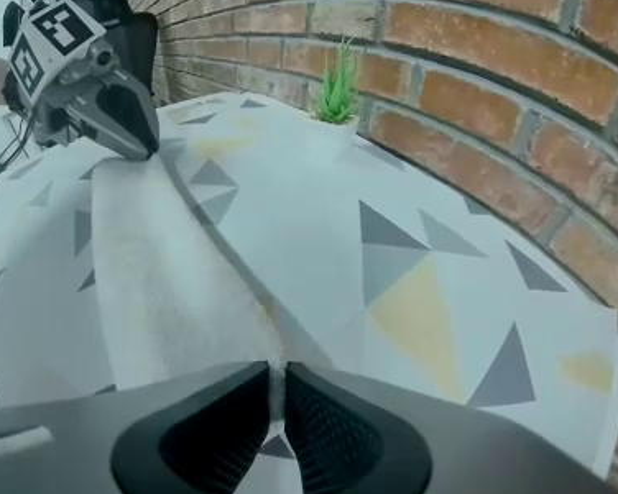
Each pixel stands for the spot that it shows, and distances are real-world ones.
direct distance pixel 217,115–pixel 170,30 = 27 inches.
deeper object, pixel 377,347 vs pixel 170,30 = Pixel 170,30.
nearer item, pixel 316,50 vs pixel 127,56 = Pixel 316,50.
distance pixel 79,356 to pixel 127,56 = 44 inches.
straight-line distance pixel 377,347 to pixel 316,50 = 15 inches.
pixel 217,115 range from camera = 15 inches.
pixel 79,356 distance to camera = 4 inches.
